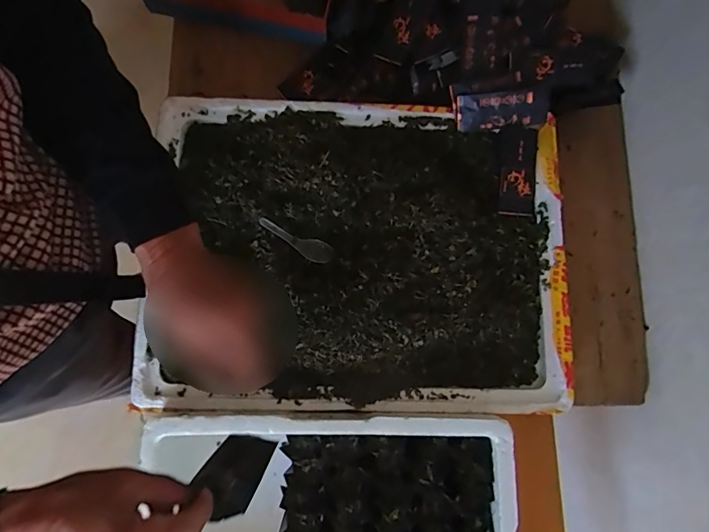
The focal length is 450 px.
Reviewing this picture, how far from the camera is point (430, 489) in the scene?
0.57 m

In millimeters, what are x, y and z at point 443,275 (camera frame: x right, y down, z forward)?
(125, 14, 631)

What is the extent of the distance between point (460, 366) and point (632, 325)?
0.29 m

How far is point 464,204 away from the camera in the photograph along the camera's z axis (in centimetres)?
64.4

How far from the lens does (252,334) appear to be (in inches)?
14.46

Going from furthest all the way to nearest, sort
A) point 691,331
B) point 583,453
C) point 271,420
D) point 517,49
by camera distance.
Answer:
point 583,453 > point 517,49 > point 691,331 > point 271,420

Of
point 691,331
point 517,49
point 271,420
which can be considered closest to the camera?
point 271,420

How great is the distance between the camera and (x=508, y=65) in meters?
0.68

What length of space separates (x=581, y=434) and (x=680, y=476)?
0.610 ft

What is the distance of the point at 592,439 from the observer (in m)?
0.79

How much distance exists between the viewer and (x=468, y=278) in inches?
24.87

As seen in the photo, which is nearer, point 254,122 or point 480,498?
point 480,498

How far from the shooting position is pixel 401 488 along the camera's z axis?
0.57 m

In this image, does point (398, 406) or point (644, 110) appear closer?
point (398, 406)

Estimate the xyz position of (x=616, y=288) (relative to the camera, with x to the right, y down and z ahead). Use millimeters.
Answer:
(411, 35, 705)

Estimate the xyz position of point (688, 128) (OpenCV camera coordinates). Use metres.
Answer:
(0.486, -0.201, 0.656)

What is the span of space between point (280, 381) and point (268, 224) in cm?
21.7

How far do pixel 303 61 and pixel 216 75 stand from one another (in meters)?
0.14

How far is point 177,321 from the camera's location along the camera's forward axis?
360 millimetres

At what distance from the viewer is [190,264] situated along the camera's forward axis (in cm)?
37.0

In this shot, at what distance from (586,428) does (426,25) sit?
0.73m

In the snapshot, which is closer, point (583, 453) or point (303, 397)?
point (303, 397)

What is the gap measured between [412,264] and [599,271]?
32.0 centimetres
